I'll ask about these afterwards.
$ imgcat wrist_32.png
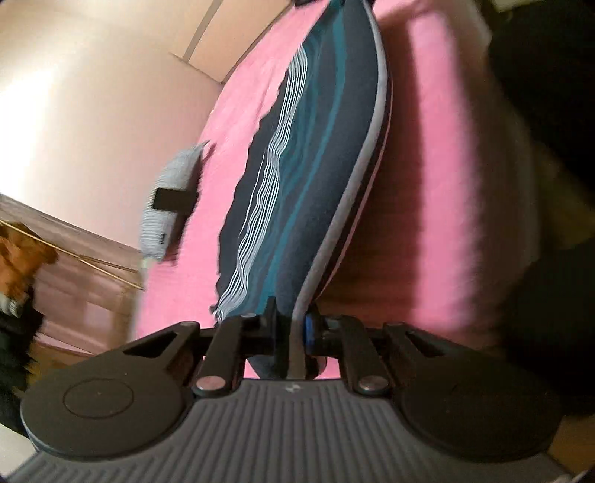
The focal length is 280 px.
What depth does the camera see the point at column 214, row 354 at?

7.6 cm.

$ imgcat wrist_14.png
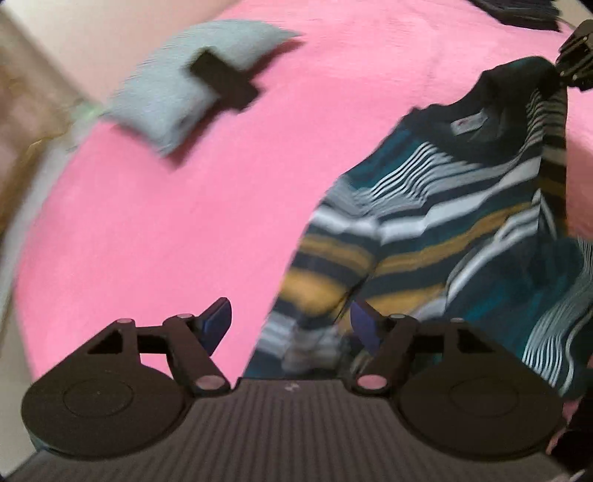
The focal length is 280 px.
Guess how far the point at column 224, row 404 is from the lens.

5.5 cm.

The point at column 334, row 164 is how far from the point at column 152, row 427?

33.9 cm.

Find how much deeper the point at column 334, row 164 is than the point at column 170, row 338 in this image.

25.5 cm.

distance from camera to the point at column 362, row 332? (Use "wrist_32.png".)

9.2 cm.

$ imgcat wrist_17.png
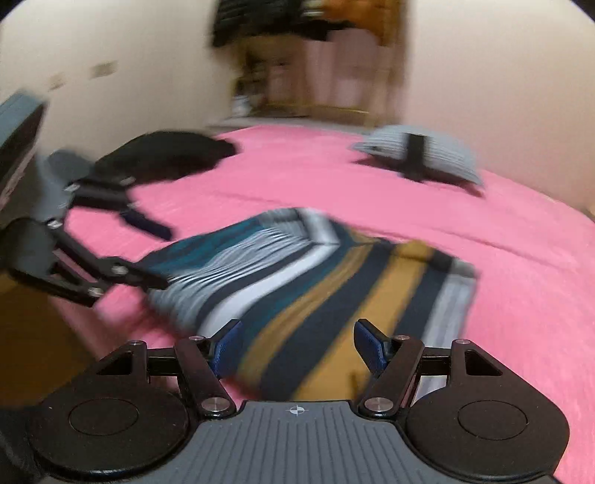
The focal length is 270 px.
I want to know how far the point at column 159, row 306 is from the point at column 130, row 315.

4.7 cm.

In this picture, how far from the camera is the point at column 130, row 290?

29.3 cm.

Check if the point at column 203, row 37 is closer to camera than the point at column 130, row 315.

Nope.

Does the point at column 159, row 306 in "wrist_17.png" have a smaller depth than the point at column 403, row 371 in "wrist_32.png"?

Nope.

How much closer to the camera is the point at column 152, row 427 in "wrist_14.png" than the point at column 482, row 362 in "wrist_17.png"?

2.9 cm.

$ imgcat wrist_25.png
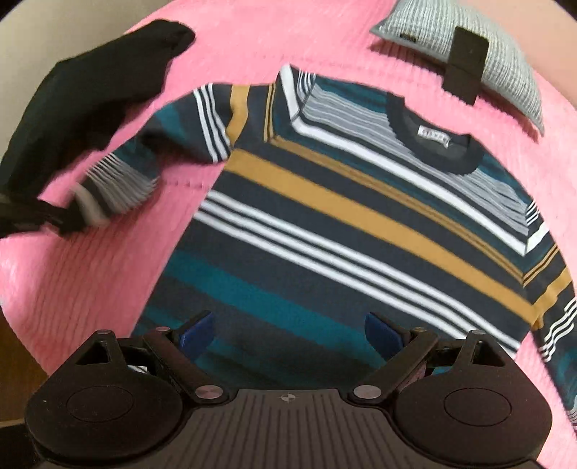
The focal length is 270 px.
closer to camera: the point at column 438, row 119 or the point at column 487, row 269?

The point at column 487, row 269.

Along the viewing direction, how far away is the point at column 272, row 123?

29.8 cm.

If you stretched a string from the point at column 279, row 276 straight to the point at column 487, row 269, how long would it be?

24.0 cm.

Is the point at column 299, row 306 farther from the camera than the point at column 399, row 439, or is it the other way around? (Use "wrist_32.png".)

The point at column 299, row 306.

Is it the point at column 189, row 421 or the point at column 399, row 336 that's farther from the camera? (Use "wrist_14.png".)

The point at column 399, row 336.

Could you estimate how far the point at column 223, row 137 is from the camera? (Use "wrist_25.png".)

29.6 cm.

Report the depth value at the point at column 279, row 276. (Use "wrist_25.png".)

24.8 cm.

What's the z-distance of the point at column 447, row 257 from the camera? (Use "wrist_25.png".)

25.3 cm.

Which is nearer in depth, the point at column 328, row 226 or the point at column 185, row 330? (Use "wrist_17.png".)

The point at column 185, row 330.

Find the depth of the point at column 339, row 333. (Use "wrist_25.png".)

23.2 cm.

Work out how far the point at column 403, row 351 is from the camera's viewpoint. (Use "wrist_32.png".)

7.5 cm.

